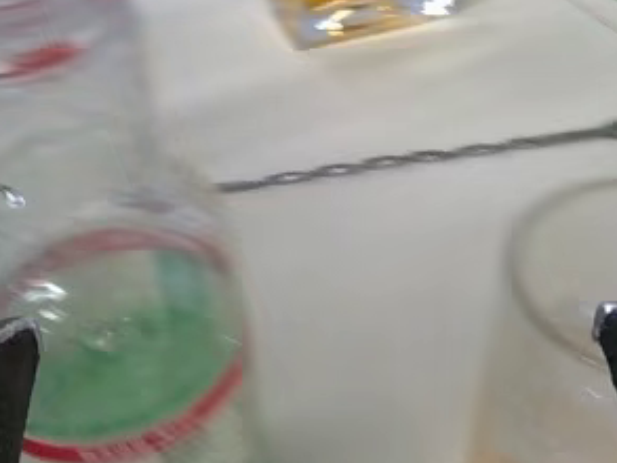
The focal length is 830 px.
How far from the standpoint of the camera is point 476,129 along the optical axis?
0.390 meters

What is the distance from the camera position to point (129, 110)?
0.434ft

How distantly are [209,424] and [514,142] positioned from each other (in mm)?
257

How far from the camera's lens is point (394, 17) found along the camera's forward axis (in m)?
0.458

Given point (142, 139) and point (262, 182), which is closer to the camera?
point (142, 139)

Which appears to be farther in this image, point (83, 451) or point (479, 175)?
point (479, 175)

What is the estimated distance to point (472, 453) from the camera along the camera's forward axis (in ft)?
0.830

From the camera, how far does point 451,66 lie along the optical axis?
0.433m

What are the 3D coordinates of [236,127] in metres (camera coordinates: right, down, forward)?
(-0.035, -0.049, 0.396)

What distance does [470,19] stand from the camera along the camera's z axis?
467mm

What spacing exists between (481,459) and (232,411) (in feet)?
0.335

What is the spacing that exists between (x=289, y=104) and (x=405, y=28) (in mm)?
94

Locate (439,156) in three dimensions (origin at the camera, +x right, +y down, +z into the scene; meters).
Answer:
(0.057, -0.033, 0.374)

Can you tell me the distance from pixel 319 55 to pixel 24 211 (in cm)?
32.9

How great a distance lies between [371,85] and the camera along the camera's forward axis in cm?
42.1

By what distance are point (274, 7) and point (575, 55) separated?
0.162 m

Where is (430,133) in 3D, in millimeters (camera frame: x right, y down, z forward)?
(55, -45, 388)

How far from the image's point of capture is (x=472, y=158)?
1.224 feet

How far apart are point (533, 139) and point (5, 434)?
33.0 centimetres

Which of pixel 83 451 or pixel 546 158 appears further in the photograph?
pixel 546 158

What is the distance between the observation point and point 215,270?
15.5cm
